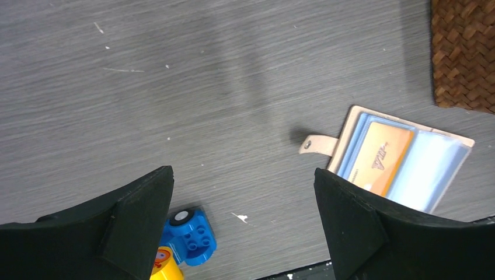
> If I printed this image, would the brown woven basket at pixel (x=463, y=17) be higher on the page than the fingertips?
Yes.
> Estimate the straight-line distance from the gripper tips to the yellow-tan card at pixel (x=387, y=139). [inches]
The yellow-tan card at pixel (x=387, y=139) sits 8.1 inches from the gripper's fingertips.
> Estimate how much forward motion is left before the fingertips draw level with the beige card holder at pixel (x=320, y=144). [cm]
To be level with the beige card holder at pixel (x=320, y=144), the gripper must still advance 9.3 centimetres.
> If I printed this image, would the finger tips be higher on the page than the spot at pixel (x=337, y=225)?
Yes.
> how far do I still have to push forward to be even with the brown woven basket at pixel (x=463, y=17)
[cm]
Moving straight along its axis, the tool tip reaches the level of the brown woven basket at pixel (x=463, y=17) after 13.7 centimetres.
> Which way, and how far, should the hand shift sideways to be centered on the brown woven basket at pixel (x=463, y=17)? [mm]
The TCP must translate sideways to align with the brown woven basket at pixel (x=463, y=17), by 190 millimetres right.
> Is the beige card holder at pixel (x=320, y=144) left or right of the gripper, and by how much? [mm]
To be in line with the beige card holder at pixel (x=320, y=144), the fingertips should slide 84 millimetres right.
